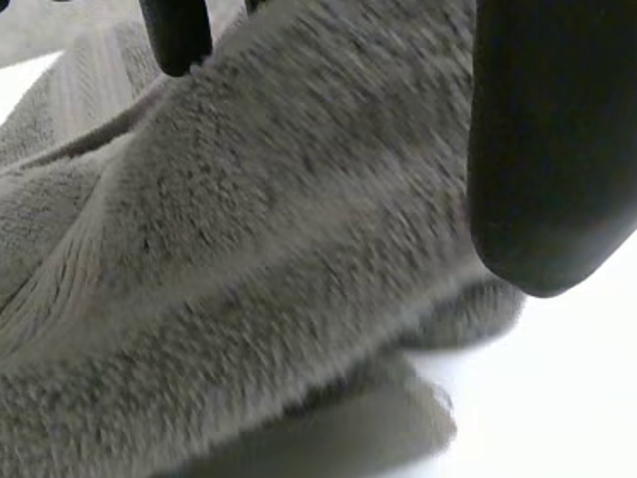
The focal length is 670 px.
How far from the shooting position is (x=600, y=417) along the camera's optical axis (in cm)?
23.1

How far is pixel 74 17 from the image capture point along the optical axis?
2.549ft

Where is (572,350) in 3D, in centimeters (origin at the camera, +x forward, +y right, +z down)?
(25.4, 9.1, 4.0)

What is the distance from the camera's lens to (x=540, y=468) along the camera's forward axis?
0.214m

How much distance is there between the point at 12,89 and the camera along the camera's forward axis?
2.082ft

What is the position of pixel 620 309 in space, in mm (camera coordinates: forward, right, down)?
(272, 117, 27)

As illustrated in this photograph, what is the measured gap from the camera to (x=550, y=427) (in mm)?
227

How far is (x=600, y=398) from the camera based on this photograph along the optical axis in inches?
9.35

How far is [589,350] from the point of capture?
0.833 ft

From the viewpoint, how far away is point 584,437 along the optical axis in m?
0.225

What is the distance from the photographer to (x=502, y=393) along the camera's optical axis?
0.237 m
